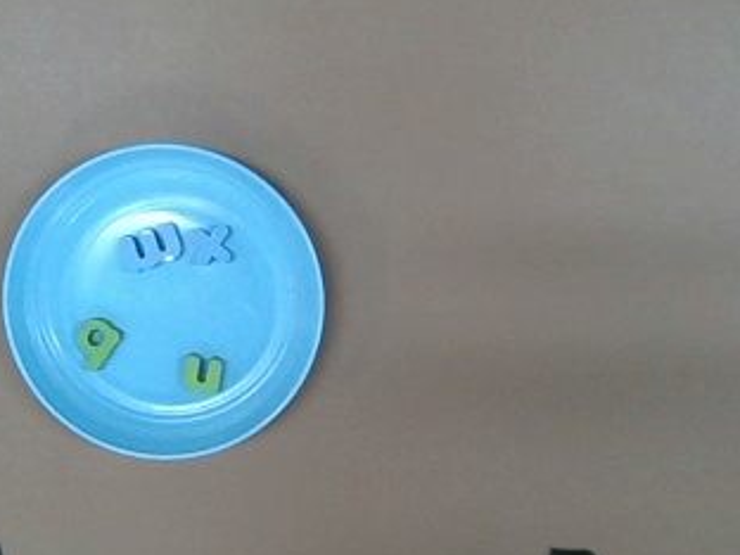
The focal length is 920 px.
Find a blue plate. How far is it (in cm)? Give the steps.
Location: (164, 285)
Opposite edges: (3, 302), (323, 302)
Span in pixels = 323 - 3 = 320 px
Real span: about 19.9 cm
Distance from the camera = focal length * real span / span in pixels = 920 * 19.9 / 320 = 57.2 cm
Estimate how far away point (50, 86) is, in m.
0.580
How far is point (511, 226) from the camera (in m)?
0.598
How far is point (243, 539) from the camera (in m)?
0.618
